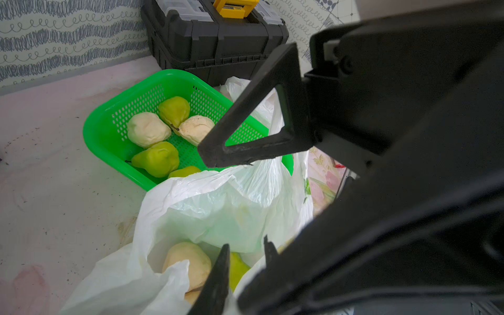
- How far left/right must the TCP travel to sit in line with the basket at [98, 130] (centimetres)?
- Left 26.0cm
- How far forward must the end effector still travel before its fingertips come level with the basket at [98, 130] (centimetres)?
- 22.8cm
